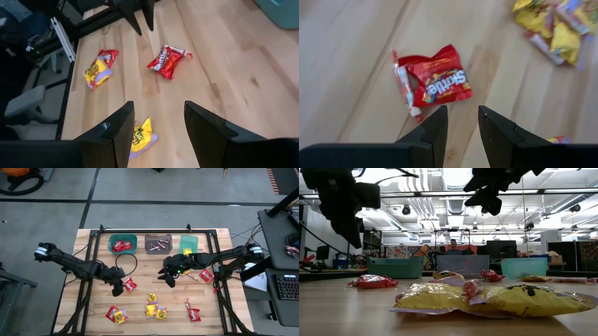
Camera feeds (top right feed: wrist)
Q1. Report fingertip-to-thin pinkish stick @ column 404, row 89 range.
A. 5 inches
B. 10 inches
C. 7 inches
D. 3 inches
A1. D

